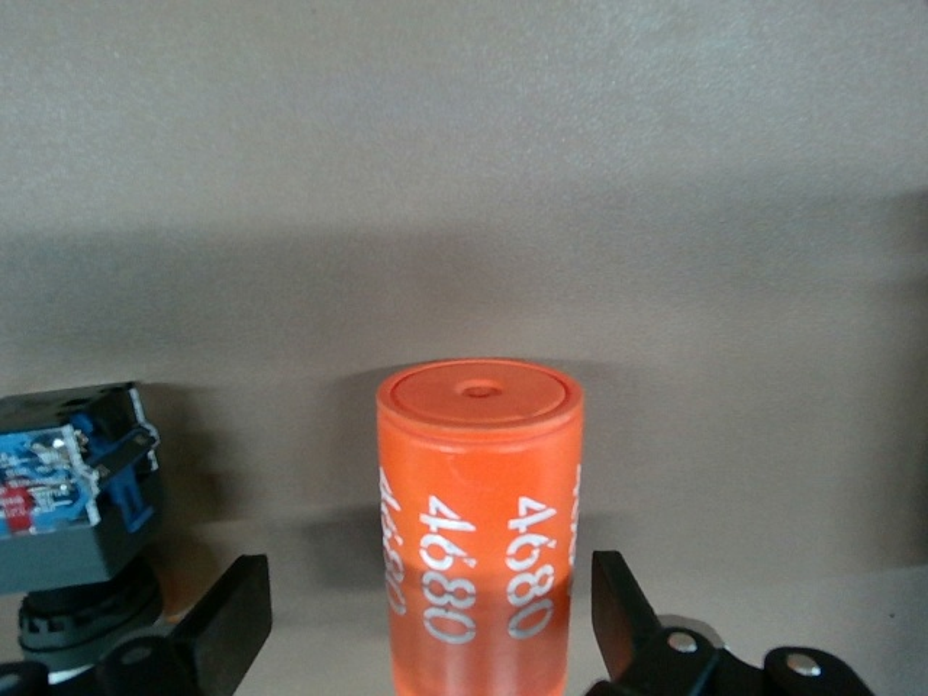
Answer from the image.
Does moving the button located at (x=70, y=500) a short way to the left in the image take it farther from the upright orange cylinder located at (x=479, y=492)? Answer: yes
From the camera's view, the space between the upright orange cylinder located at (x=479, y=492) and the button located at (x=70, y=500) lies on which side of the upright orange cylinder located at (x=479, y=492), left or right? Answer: left
